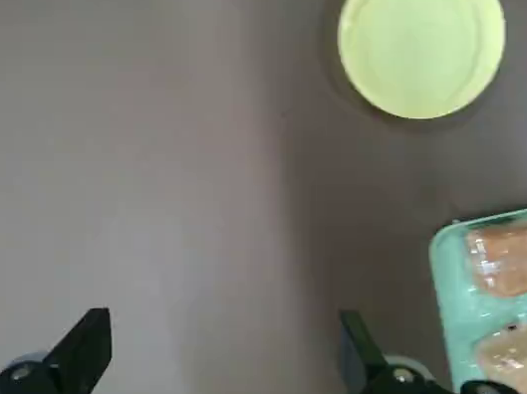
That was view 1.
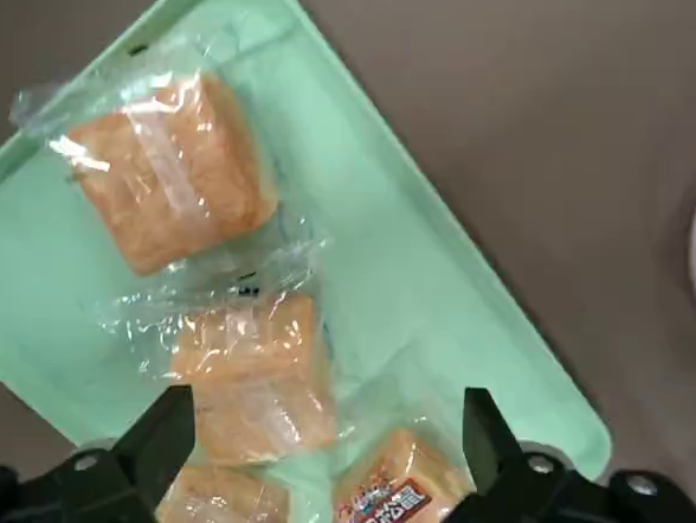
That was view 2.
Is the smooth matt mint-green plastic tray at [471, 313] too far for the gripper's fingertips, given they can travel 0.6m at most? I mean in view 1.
no
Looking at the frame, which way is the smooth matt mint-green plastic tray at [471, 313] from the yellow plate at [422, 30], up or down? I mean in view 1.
down
